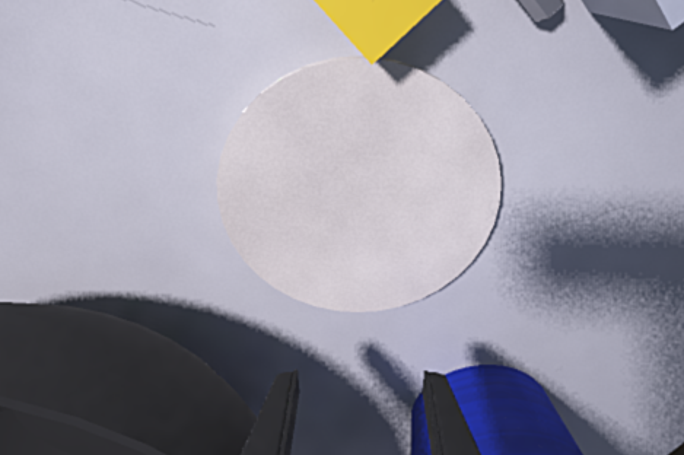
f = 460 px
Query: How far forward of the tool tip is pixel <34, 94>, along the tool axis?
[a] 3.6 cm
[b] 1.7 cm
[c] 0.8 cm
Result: a
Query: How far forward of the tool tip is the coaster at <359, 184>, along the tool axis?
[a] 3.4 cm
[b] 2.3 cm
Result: a
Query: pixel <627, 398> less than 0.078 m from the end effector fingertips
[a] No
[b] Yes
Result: a
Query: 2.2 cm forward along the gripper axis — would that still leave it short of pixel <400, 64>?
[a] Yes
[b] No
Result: a
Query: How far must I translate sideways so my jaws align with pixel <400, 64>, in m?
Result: right by 0.010 m
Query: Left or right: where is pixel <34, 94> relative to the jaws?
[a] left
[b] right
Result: a
